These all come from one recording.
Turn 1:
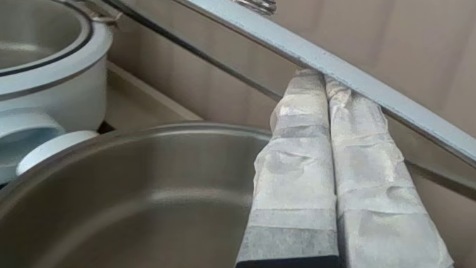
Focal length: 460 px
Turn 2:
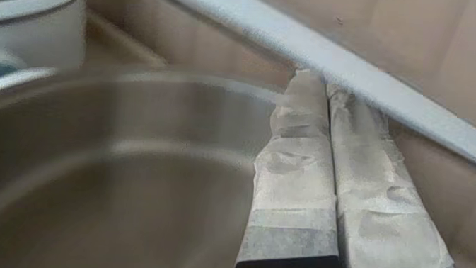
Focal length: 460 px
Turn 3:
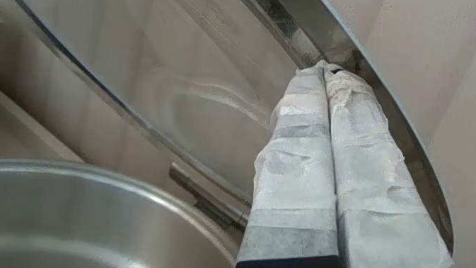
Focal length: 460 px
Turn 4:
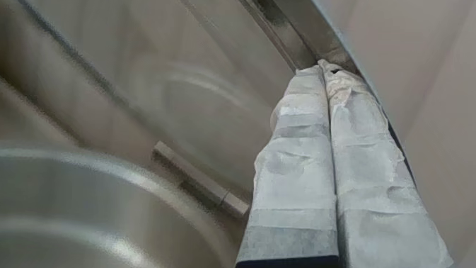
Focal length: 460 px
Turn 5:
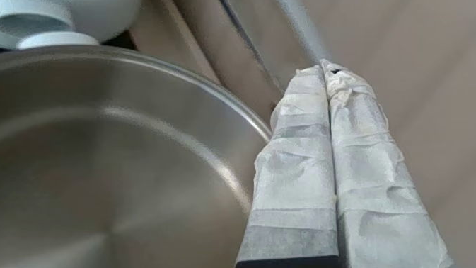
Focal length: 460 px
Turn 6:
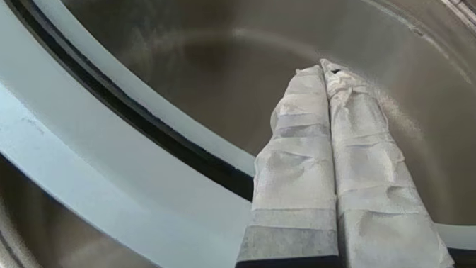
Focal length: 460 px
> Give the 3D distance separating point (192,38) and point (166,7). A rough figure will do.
3 centimeters
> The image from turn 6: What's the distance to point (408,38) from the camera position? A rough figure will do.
35 centimeters
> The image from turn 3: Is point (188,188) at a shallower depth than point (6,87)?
yes
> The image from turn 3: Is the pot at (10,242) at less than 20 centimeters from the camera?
no
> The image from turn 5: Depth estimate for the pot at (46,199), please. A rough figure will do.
44 centimeters
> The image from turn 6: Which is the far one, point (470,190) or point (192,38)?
point (192,38)
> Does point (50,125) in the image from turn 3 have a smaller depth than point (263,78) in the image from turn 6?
no
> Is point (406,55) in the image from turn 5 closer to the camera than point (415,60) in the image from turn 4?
no
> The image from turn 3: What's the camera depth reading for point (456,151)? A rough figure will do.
30 centimeters
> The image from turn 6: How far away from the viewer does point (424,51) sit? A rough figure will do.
35 centimeters
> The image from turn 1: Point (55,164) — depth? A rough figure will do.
37 centimeters
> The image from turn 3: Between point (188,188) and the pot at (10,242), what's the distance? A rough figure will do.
15 centimeters
